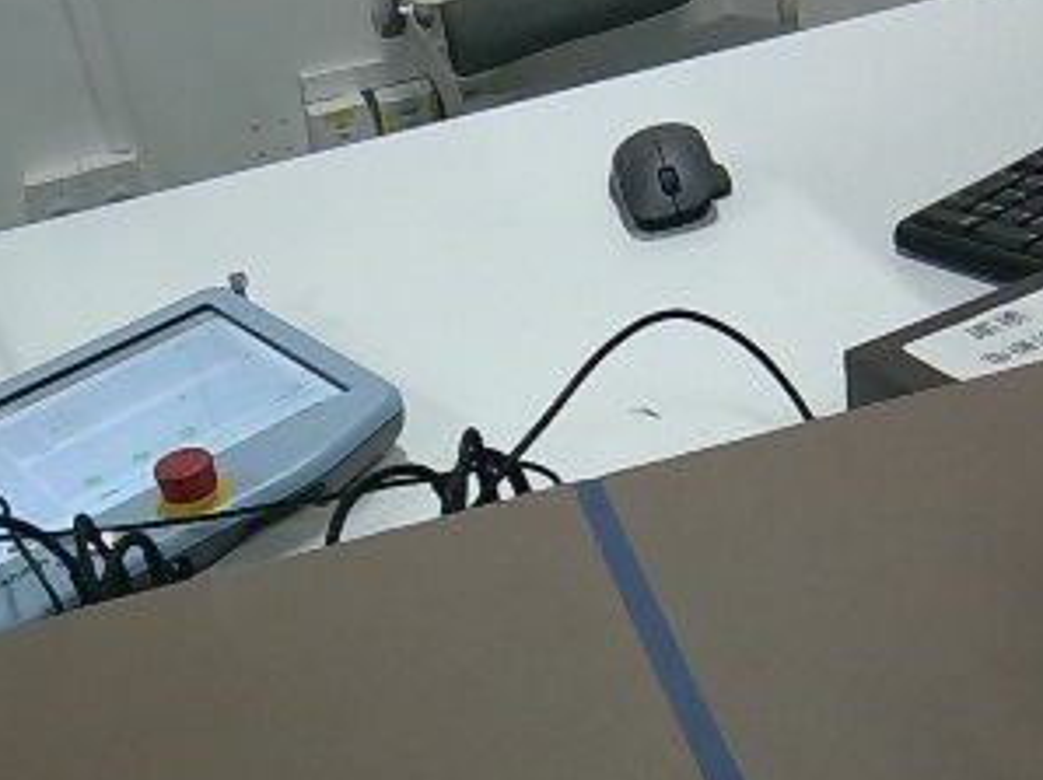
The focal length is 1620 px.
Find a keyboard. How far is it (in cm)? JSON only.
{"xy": [1016, 222], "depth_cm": 87.2}
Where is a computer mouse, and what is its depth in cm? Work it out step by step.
Pixel: (666, 180)
Edge pixels: (616, 202), (707, 157)
Size in pixels = √((707 - 616)² + (202 - 157)²) = 102 px
Physical size ≈ 6.2 cm
Depth = focal length · physical size / size in pixels = 1620 · 6.2 / 102 = 98.5 cm
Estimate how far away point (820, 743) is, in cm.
45.3
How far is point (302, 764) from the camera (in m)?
0.488
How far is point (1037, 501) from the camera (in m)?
0.524
